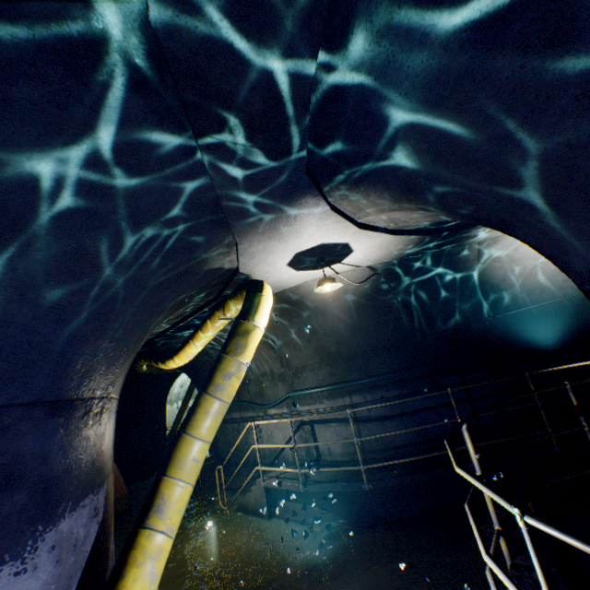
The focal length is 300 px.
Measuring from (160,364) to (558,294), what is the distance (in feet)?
31.2

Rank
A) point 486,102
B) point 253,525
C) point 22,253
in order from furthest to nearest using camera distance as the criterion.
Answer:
point 253,525
point 22,253
point 486,102

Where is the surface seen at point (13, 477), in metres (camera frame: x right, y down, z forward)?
(-2.01, 1.30, 2.11)

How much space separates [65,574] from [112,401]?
156 centimetres

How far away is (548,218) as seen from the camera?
2.13 m

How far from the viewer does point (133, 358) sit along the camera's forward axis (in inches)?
171

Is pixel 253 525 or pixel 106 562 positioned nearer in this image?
pixel 106 562

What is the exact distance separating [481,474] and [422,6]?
147 inches

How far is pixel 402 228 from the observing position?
452 centimetres

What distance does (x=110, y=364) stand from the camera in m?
3.27

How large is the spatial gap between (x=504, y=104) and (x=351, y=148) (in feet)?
3.56

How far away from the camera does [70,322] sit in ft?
8.28

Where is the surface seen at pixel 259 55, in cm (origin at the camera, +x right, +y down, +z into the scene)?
(-20, -134, 166)

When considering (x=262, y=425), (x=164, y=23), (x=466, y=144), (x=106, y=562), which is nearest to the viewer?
(x=164, y=23)

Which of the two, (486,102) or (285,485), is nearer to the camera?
(486,102)

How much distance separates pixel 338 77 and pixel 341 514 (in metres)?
6.67

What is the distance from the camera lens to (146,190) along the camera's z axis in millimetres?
2404

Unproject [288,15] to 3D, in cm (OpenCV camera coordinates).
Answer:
(-4, -142, 150)

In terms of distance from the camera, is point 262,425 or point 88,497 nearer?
point 88,497

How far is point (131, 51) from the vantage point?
61.8 inches

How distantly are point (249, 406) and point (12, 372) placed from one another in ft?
25.5

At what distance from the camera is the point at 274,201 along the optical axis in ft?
9.91

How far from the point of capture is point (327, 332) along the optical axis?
7.00m
